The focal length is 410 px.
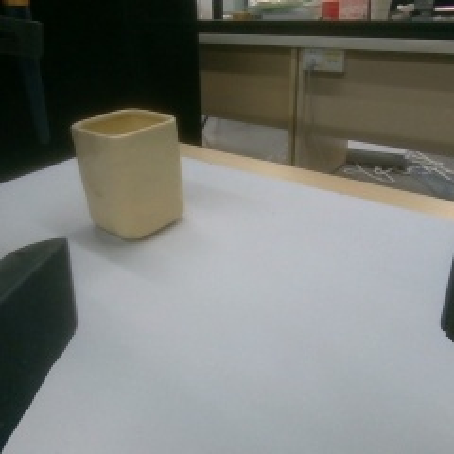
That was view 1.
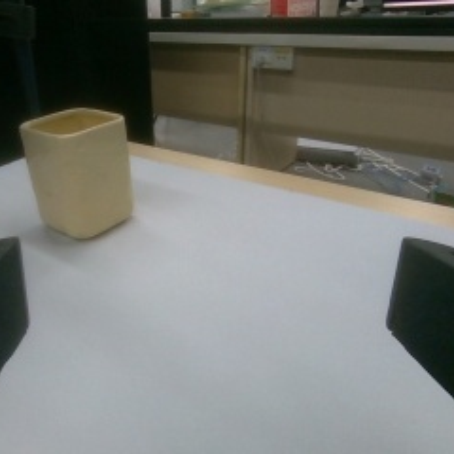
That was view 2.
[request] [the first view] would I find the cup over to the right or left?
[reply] left
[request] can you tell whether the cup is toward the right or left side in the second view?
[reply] left
